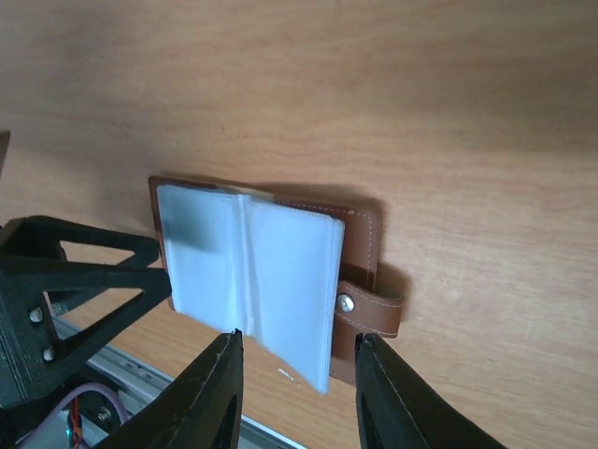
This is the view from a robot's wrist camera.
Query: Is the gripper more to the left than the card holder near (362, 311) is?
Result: Yes
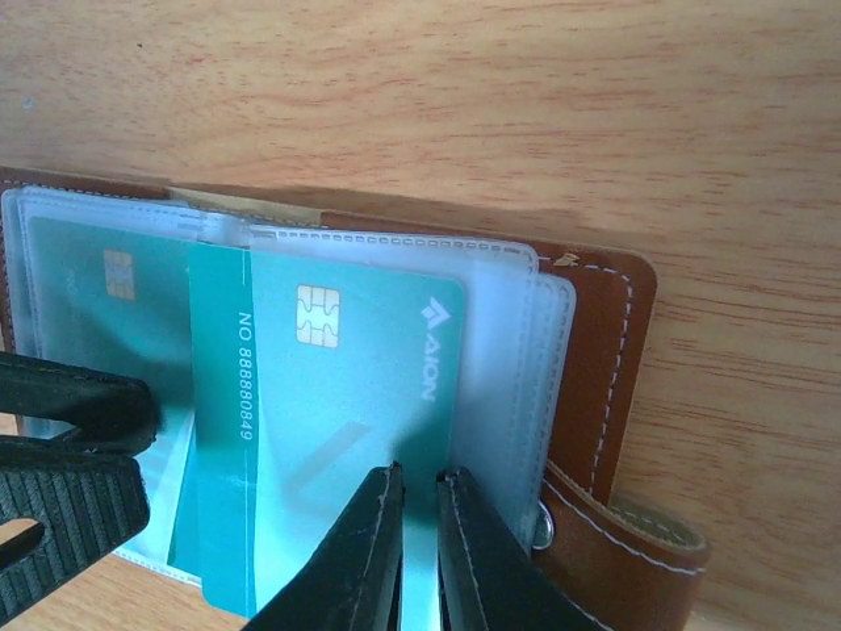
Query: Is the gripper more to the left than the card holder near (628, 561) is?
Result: Yes
